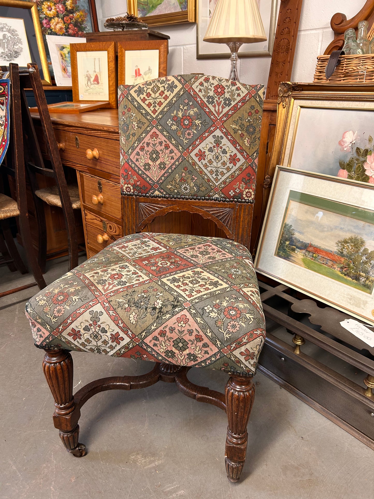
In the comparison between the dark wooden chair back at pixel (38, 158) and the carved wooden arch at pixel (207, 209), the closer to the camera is the carved wooden arch.
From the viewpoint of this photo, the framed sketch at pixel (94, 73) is 2.36 m away.
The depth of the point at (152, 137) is 1.52 m.
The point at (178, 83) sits 1.47 m from the camera.
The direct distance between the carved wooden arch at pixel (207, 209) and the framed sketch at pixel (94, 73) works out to 1.15 m.
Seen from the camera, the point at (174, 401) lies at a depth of 1.64 m.
